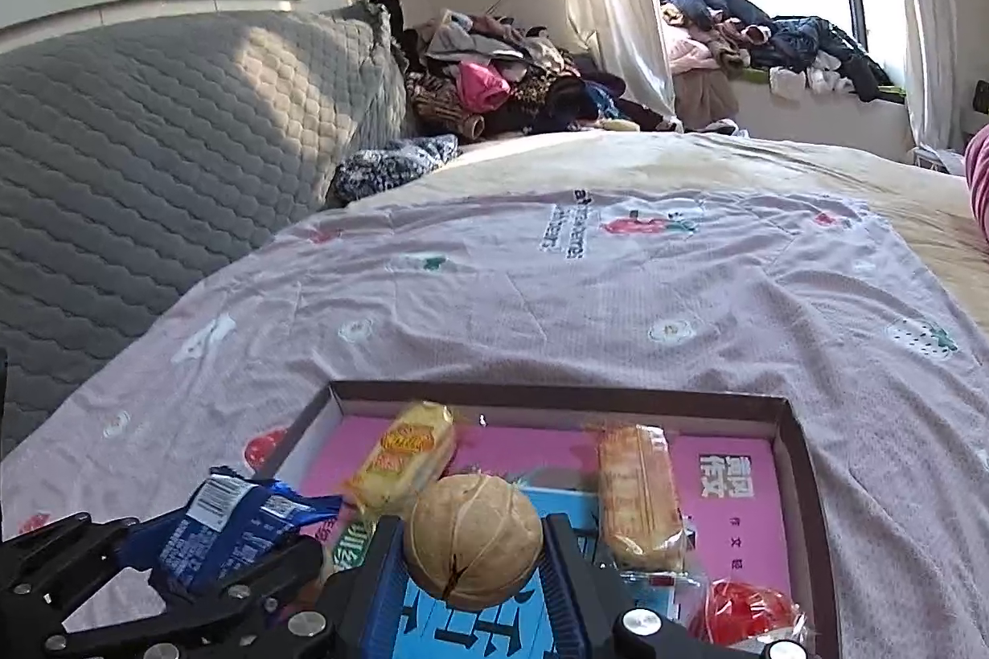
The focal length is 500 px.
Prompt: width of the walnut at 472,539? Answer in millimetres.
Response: Looks like 31 mm.

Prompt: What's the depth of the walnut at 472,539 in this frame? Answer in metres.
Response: About 0.103 m from the camera.

